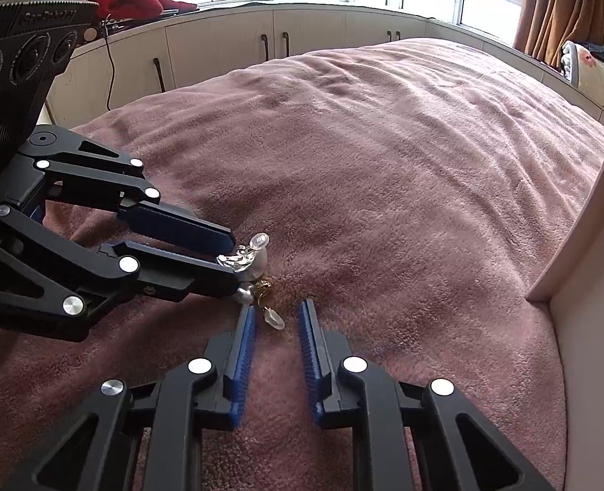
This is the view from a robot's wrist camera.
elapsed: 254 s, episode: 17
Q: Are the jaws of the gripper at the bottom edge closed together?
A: No, they're open.
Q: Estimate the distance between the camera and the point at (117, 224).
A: 14.7 centimeters
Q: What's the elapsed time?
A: The elapsed time is 254 s.
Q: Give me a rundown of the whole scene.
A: Two black robot grippers with blue inner pads meet over a bed covered in a fuzzy pinkish-mauve blanket. The one on the left holds a small shiny silvery and clear item with a gold-toned bit dangling from it, next to the open jaws of the other. Behind the bed are pale cabinets with dark handles, a window and a brown curtain.
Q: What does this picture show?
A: A robot gripper holding a small shiny trinket above a plush blanket, with a second gripper right beside it.
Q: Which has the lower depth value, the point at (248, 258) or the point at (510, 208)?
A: the point at (248, 258)
